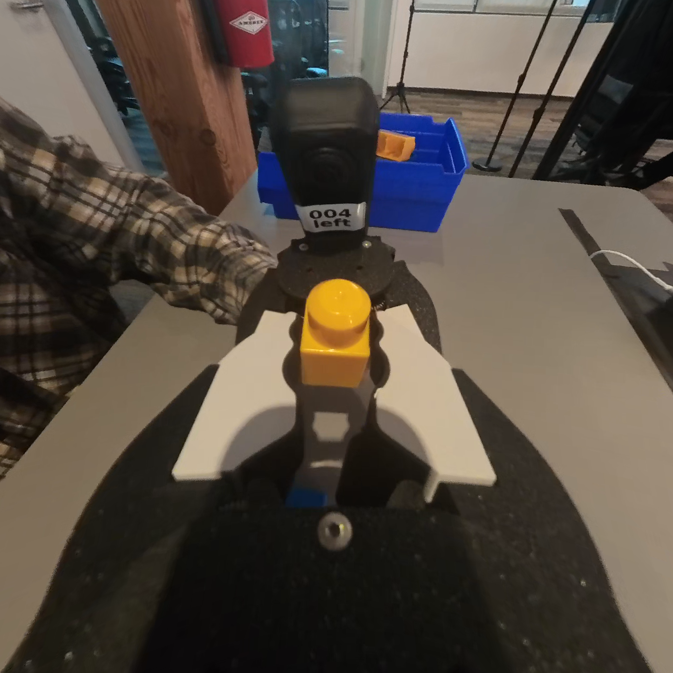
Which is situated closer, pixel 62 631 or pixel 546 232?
pixel 62 631

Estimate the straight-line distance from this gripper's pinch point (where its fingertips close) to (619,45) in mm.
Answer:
1290

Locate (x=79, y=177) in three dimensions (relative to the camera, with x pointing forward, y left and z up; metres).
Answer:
(0.287, 0.261, 0.161)

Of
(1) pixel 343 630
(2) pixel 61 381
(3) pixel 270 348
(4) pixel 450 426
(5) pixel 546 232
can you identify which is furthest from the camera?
(5) pixel 546 232

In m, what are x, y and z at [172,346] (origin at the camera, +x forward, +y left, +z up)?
(0.308, 0.179, -0.011)

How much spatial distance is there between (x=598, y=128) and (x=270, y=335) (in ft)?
8.401

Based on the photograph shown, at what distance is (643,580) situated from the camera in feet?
0.631

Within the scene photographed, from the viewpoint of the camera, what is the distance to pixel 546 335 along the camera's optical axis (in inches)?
12.78

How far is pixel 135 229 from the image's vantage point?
308 millimetres

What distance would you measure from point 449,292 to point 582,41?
5.239 metres

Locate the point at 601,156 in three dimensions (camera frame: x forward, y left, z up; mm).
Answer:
(1782, -1671, 1138)

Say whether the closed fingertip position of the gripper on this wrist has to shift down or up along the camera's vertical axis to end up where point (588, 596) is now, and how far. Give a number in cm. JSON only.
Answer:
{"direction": "down", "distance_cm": 5.1}

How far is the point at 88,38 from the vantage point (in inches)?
106.35

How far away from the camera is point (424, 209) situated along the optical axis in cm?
41.9

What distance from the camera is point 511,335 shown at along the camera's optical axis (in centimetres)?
32.5

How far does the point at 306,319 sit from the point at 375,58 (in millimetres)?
4935

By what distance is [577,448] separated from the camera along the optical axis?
247 mm

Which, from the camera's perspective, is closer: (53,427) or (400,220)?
(53,427)

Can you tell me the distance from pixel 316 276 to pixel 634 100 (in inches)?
94.59

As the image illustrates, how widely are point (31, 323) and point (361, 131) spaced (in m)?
0.355

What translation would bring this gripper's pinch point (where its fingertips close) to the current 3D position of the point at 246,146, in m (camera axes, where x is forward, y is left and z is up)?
(0.598, 0.235, 0.489)

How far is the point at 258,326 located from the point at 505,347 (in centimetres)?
28.0

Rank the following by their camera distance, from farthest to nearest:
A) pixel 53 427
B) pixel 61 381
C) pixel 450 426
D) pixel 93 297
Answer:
pixel 93 297
pixel 61 381
pixel 53 427
pixel 450 426

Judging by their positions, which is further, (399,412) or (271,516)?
(399,412)

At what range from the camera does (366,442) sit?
247mm

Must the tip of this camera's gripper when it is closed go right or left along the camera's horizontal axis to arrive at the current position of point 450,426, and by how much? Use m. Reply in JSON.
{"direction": "right", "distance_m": 0.030}

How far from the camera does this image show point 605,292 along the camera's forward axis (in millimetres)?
371
